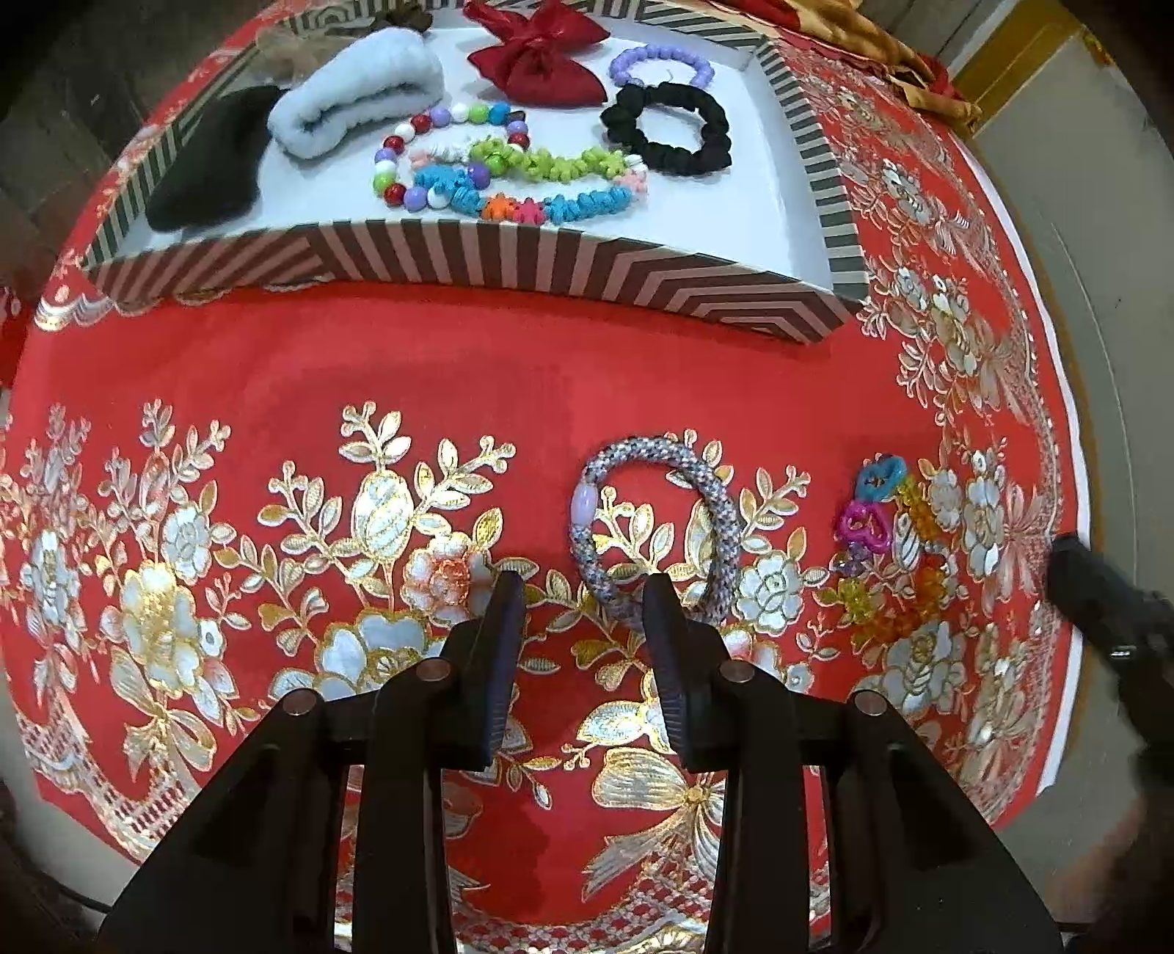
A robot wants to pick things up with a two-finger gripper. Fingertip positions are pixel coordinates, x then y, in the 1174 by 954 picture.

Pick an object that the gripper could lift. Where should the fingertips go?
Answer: [[856, 583], [885, 434]]

